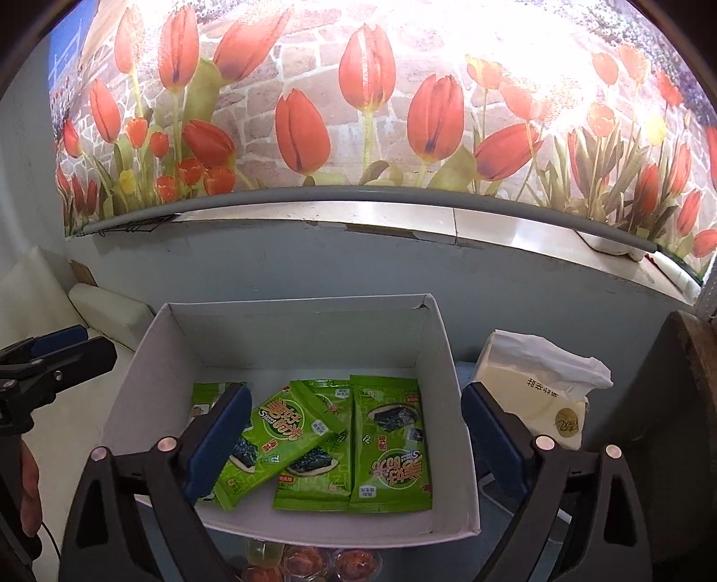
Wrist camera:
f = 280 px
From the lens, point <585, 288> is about 28.8 cm away.
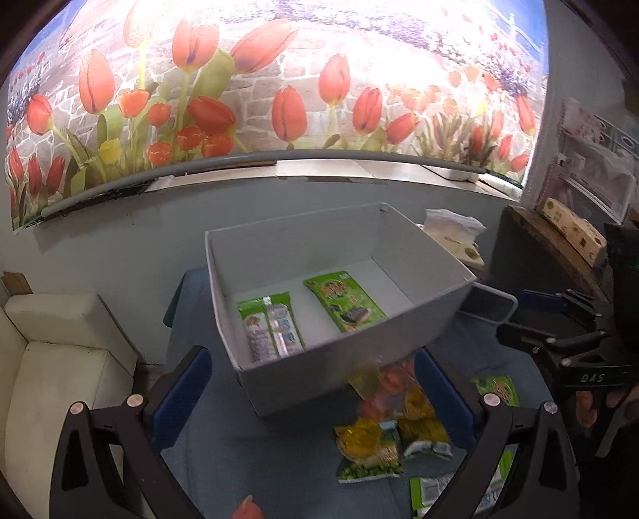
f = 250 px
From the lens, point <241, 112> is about 32.2 cm away.
